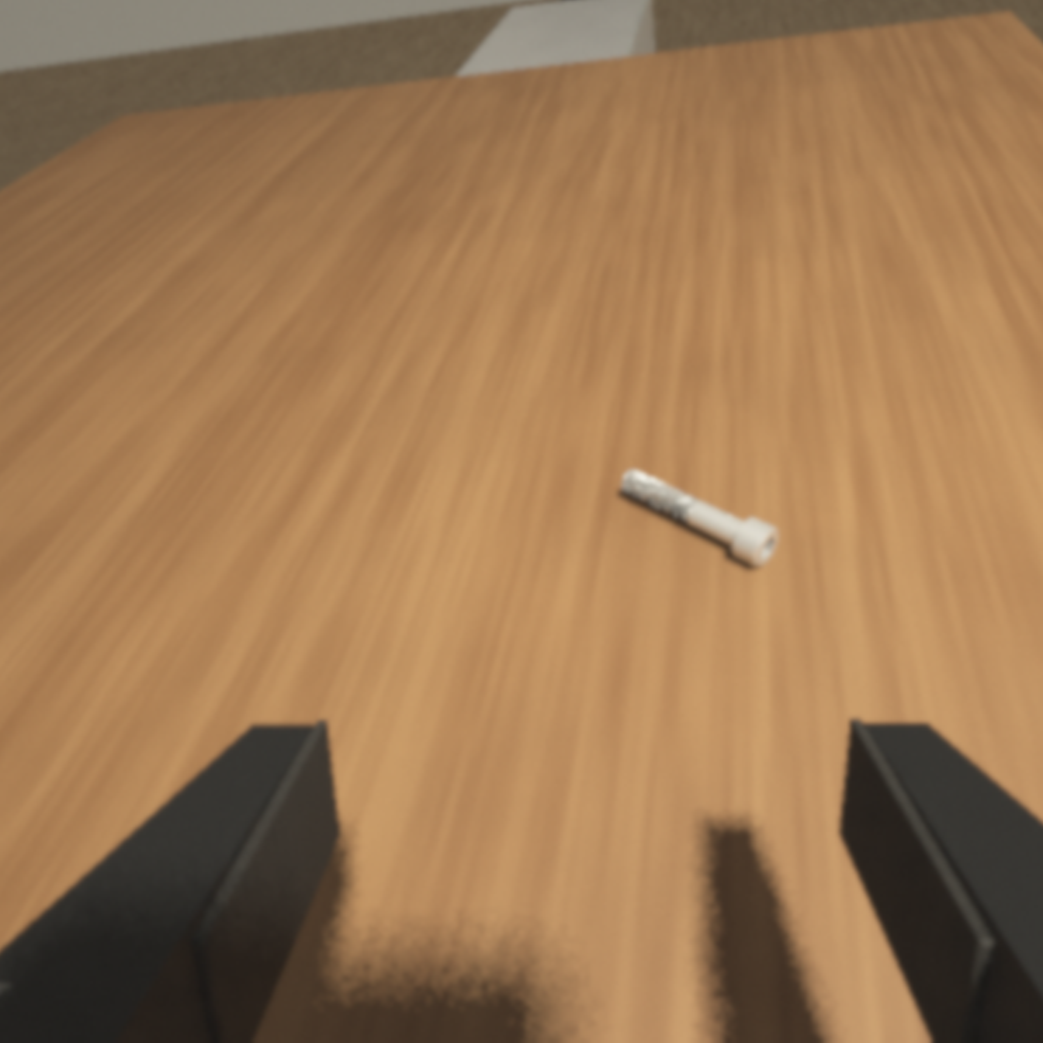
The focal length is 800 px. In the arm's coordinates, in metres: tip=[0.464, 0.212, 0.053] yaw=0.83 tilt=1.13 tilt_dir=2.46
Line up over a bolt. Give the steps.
Bolt: pixel (704, 518)
Where the gripper would land if it went straight down: (630, 943)
Error right in the picture ≈ 0.021 m
Error up in the picture ≈ 0.083 m
Picture right, in the arm's axes = (cos(yaw), sin(yaw)) = (cos(0.83), sin(0.83)) = (0.675, 0.738)
Picture up, in the arm's axes = (-sin(yaw), cos(yaw)) = (-0.738, 0.675)
Move = error right × picture right + error up × picture up = 0.021 × (0.675, 0.738) + 0.083 × (-0.738, 0.675) = (-0.047, 0.072) m
Goal = tip + move = (0.464, 0.212) + (-0.047, 0.072) = (0.417, 0.284) m
Distance to move = √((-0.047)² + 0.072²) = 0.086 m
Lined up to begin with (within 0.02 m)? 0.086 ≥ 0.02, so no
